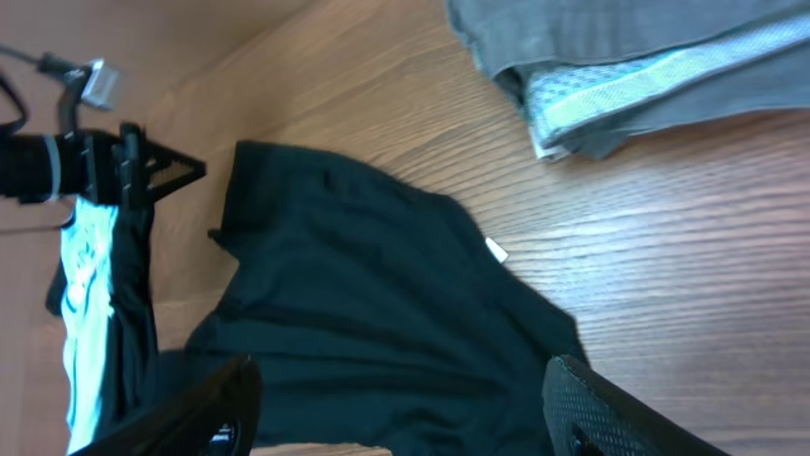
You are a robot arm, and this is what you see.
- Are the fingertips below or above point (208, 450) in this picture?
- Above.
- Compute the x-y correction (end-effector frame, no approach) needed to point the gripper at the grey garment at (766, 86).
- 21.7 centimetres right, 4.6 centimetres up.
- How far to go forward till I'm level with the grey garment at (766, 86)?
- 18.6 centimetres.
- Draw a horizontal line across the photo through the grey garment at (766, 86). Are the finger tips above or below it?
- Below.
